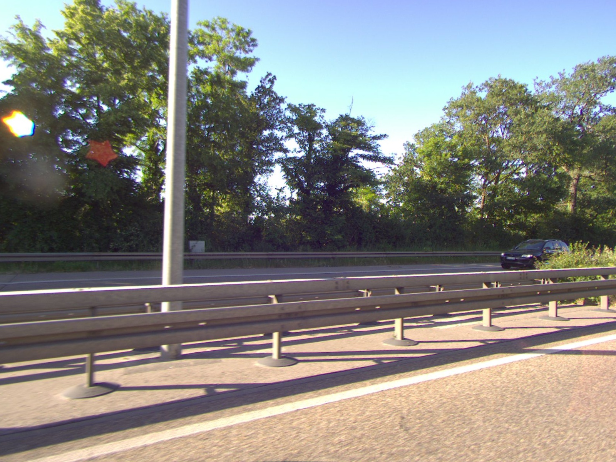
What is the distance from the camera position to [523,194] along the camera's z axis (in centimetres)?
3580

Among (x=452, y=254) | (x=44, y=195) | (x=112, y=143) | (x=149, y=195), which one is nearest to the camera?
(x=44, y=195)

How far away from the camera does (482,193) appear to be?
3632 centimetres

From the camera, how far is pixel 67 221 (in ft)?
57.8

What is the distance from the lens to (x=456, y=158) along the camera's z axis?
29.4 meters

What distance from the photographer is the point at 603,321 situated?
685 cm

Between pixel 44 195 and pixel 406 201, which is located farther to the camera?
pixel 406 201

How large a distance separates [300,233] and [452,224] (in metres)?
13.6

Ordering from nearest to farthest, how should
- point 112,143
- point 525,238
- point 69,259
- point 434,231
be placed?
point 69,259 → point 112,143 → point 434,231 → point 525,238

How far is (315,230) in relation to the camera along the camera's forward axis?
25050 millimetres

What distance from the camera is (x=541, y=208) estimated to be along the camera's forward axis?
41604 millimetres

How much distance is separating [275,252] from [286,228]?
4449 millimetres

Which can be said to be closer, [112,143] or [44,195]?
[44,195]

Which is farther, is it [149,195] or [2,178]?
[149,195]

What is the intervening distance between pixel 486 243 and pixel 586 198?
12.2 meters

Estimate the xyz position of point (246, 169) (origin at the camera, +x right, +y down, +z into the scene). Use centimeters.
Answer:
(-403, -387, 2458)

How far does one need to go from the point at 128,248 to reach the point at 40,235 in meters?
3.71

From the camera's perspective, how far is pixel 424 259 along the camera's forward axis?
24.6m

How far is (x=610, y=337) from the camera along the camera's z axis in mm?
5743

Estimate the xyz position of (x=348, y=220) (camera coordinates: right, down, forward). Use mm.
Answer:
(2848, -740, 26873)

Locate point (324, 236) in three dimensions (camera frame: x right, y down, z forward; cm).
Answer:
(111, 36, 2536)

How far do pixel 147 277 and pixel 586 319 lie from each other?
40.6 ft

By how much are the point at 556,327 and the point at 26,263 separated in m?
9.29
